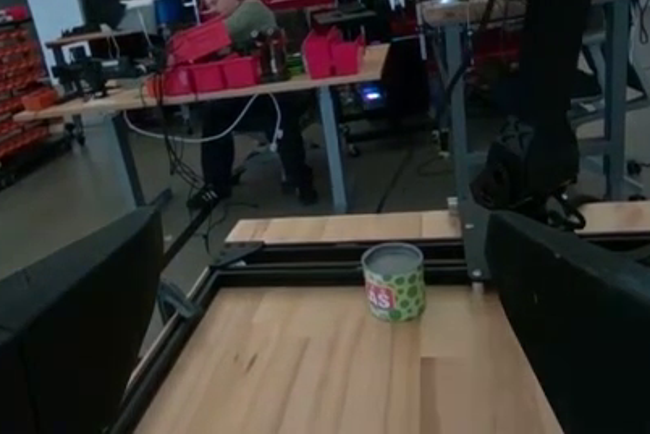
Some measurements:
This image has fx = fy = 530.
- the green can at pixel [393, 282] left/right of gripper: Right.
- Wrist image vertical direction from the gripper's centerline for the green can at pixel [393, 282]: Down.
